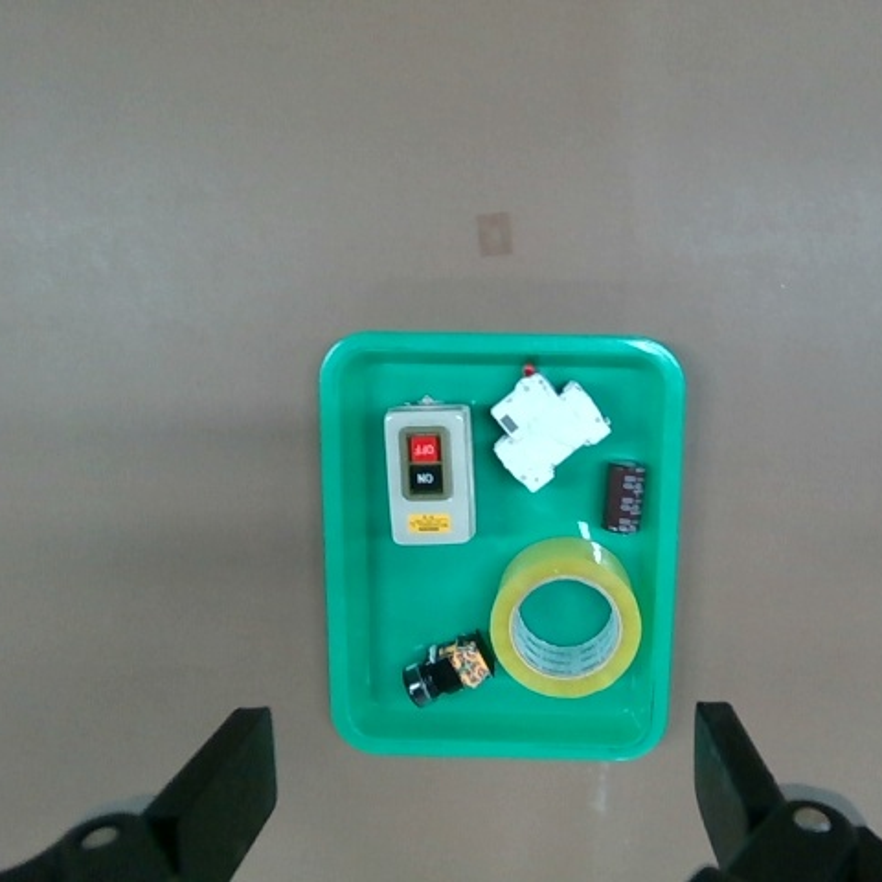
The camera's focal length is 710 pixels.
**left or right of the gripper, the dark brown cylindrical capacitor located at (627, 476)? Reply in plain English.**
Right, as far as I can tell.

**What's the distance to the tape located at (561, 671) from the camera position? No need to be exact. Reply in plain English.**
53 centimetres.

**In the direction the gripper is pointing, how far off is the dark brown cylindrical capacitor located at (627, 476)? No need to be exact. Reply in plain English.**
I'd say 36 centimetres.

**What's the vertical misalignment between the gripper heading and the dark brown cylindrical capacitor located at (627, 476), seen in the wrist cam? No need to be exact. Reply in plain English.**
Shift 1 centimetre up to line up.

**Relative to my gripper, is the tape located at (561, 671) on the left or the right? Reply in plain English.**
Confirmed: right.

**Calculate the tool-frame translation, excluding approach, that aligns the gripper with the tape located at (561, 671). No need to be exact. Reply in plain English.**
Go 3 centimetres right and 14 centimetres down.

